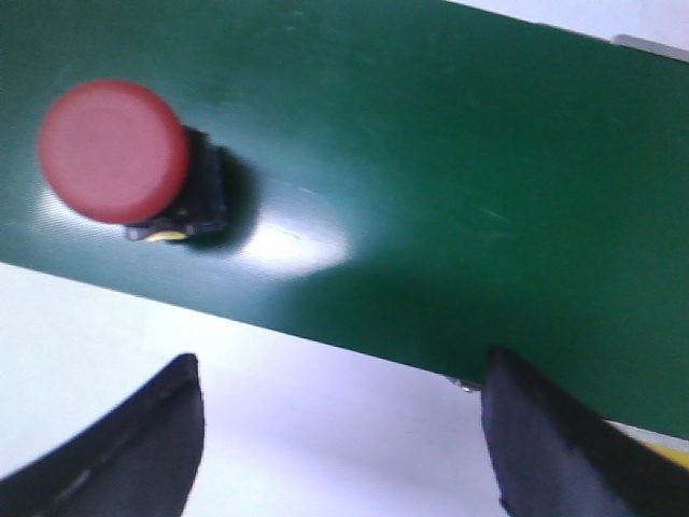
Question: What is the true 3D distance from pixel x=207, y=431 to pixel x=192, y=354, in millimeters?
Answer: 181 mm

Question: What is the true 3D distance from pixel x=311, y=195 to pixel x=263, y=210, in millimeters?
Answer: 20 mm

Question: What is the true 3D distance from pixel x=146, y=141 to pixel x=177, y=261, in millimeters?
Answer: 84 mm

